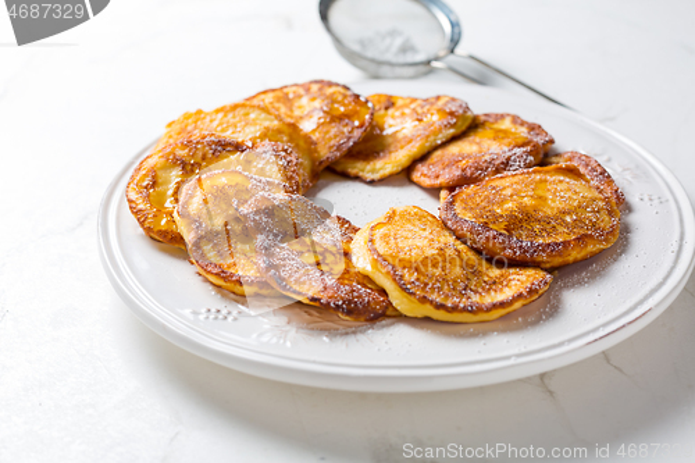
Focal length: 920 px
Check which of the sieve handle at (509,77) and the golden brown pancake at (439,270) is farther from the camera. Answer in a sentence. Between the sieve handle at (509,77) and the golden brown pancake at (439,270), the more distant from the lens is the sieve handle.
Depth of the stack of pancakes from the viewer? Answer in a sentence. By my estimate, the stack of pancakes is 376 mm from the camera.
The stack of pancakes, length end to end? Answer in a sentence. Taking its longest dimension, the stack of pancakes measures about 214 mm.
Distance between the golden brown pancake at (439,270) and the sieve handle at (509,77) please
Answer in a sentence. The golden brown pancake at (439,270) and the sieve handle at (509,77) are 227 mm apart.
